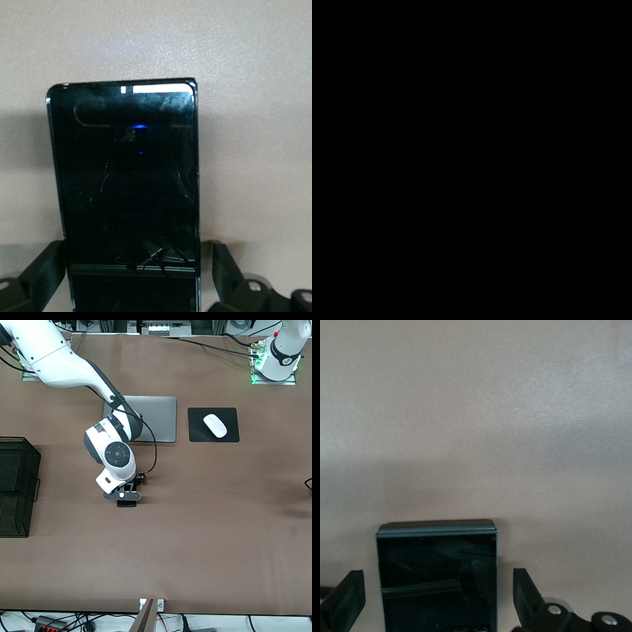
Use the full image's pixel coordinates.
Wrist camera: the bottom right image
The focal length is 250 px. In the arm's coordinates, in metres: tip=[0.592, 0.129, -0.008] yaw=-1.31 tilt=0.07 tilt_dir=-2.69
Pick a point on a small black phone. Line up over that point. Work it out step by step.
Small black phone: pixel (437, 572)
Spot straight below the gripper: (439, 574)
Offset right in the image ≈ -0.001 m
Offset up in the image ≈ 0.008 m
Image right, in the arm's axes = (cos(yaw), sin(yaw)) = (cos(-1.31), sin(-1.31)) = (0.258, -0.966)
Image up, in the arm's axes = (-sin(yaw), cos(yaw)) = (0.966, 0.258)
Move = offset right * image right + offset up * image up = -0.001 * (0.258, -0.966) + 0.008 * (0.966, 0.258) = (0.007, 0.003) m
New position = tip + move = (0.592, 0.129) + (0.007, 0.003) = (0.599, 0.132) m
Distance to move = sqrt(0.007^2 + 0.003^2) = 0.008 m
Lined up already (within 0.02 m)? 0.008 < 0.02, so yes
